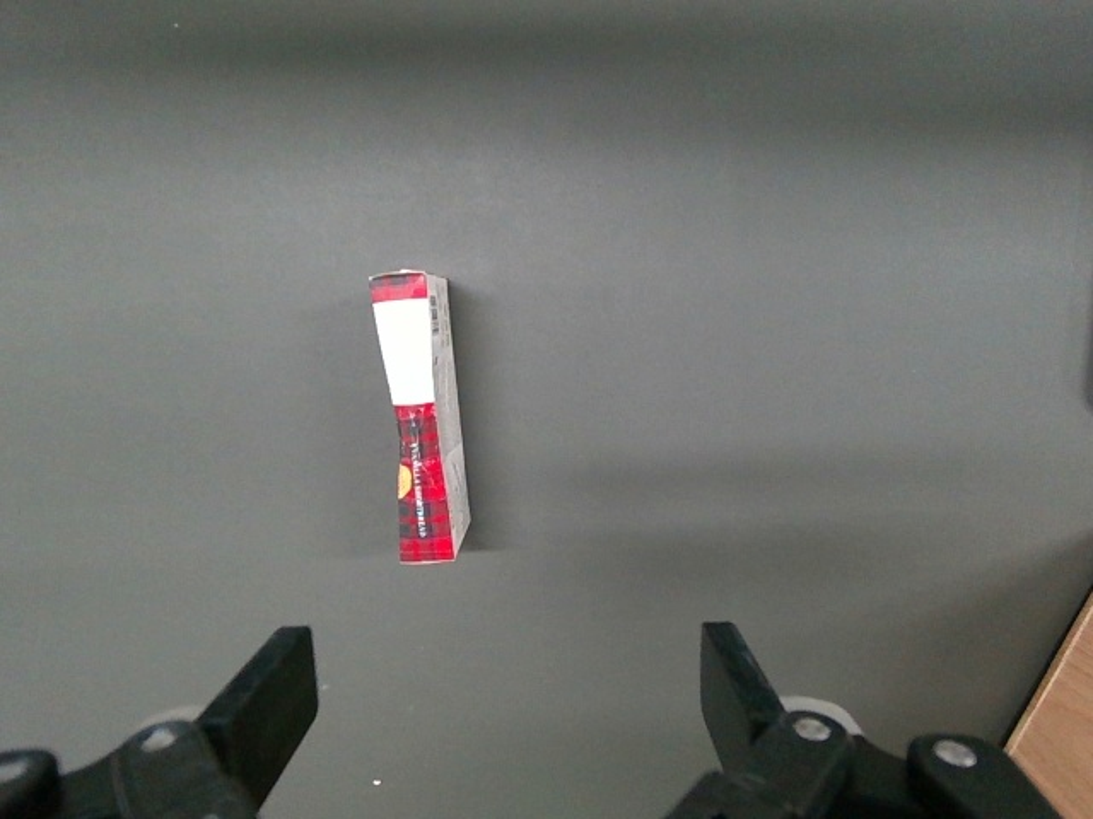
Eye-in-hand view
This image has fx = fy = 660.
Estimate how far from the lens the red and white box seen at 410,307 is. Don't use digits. Forty-four centimetres.
